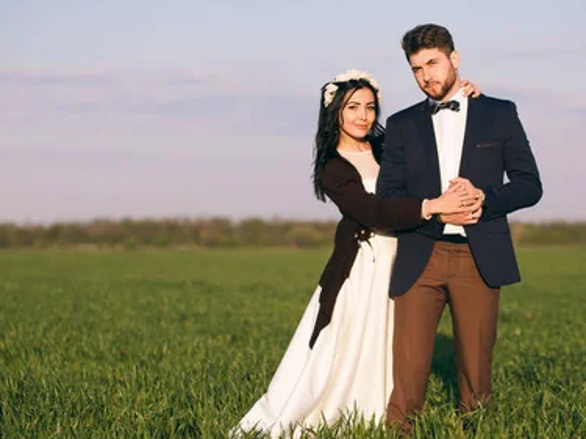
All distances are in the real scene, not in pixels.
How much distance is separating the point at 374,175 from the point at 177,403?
253 centimetres

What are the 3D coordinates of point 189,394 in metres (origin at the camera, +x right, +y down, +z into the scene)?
(-0.88, 1.50, 7.41)

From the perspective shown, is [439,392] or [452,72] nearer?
[452,72]

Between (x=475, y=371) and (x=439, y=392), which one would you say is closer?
(x=475, y=371)

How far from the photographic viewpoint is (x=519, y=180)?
515 cm

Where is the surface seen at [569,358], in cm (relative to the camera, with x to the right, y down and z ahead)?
(340, 171, 1041)

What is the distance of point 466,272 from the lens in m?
5.23

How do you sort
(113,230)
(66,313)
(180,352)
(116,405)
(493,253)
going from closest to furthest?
(493,253) < (116,405) < (180,352) < (66,313) < (113,230)

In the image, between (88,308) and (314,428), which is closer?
(314,428)

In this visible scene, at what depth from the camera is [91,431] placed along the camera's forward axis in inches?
226

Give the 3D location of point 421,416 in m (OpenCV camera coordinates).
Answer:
(0.83, 1.27, 5.49)

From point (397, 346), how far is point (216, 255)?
4652cm

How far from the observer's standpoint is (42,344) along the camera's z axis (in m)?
11.6

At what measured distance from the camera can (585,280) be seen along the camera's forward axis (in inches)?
1104

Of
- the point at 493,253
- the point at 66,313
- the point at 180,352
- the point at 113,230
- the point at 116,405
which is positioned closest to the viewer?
the point at 493,253

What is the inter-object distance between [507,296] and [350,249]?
16.6 meters

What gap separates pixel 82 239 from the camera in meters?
63.4

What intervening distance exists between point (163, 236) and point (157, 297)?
44.1 metres

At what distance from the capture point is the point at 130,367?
9.58 meters

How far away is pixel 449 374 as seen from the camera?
30.0 ft

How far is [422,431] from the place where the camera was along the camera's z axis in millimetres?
5541

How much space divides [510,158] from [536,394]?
3050 mm

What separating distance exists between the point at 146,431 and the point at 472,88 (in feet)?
9.74
